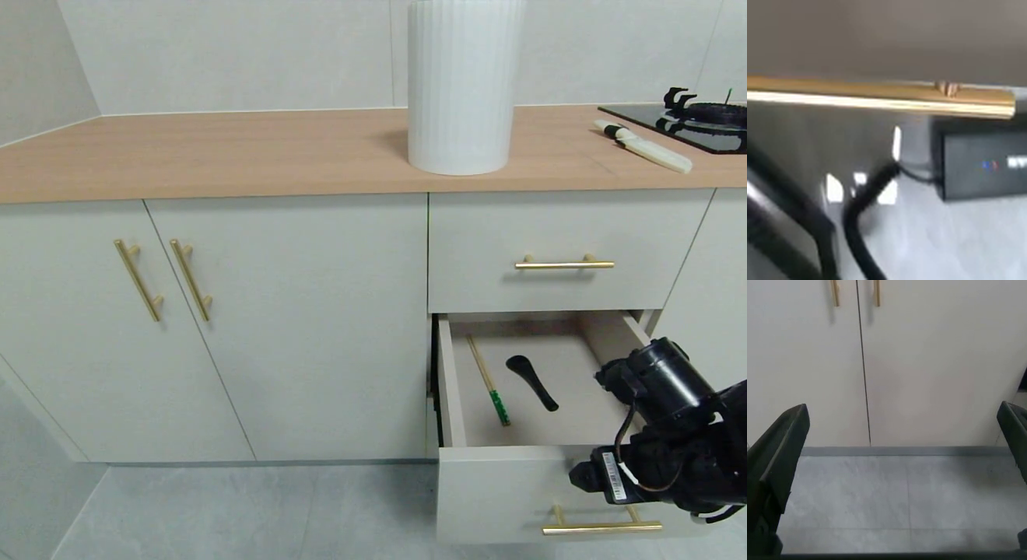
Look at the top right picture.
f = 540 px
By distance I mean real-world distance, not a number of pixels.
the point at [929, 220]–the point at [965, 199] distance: 6 cm
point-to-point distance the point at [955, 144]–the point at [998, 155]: 6 cm
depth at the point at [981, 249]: 77 cm
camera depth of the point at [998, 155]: 69 cm
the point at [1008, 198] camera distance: 75 cm
